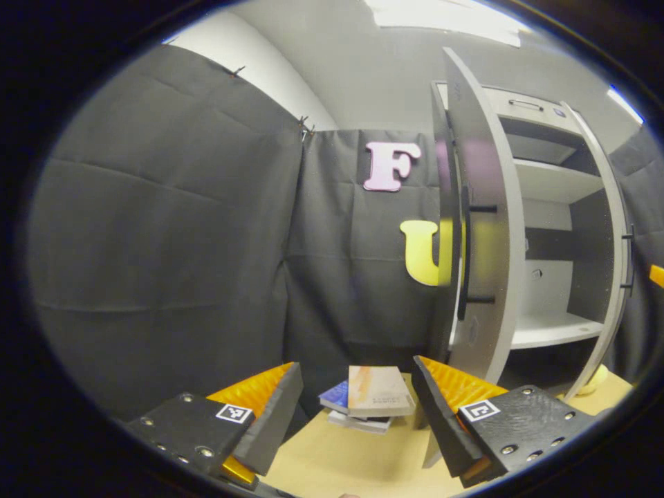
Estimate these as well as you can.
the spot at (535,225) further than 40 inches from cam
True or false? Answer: false
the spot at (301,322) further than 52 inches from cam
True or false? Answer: false
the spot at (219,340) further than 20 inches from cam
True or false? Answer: true
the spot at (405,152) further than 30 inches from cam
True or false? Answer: true
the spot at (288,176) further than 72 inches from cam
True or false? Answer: false
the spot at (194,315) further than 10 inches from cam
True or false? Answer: true
